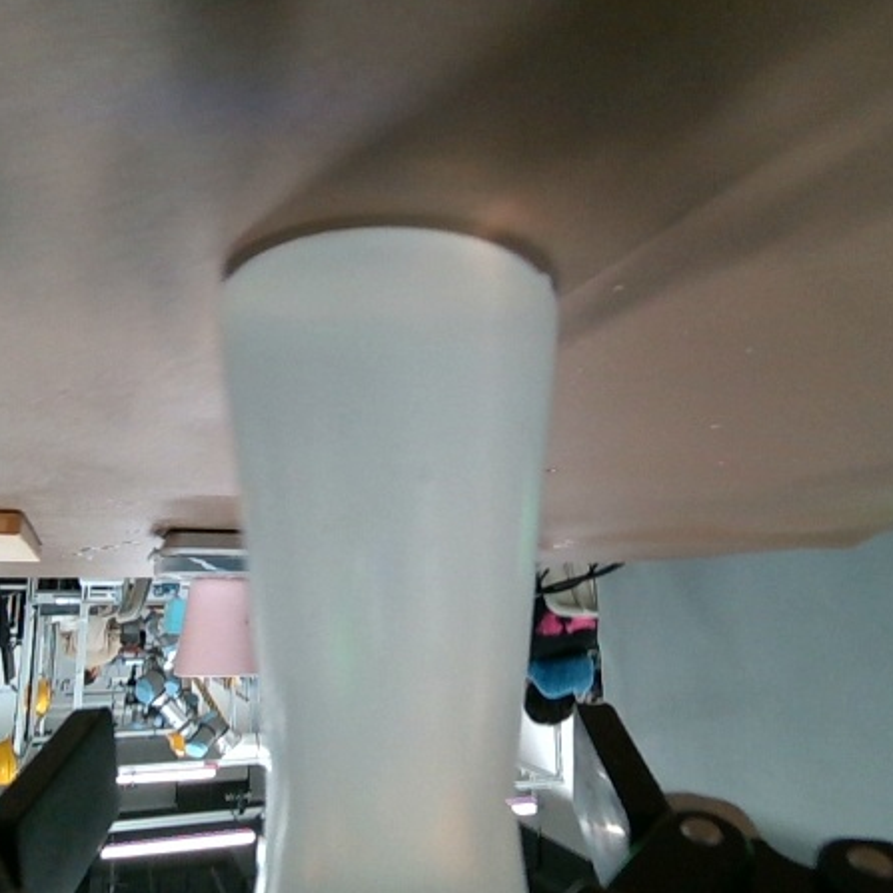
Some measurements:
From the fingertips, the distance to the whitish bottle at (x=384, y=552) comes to two inches.
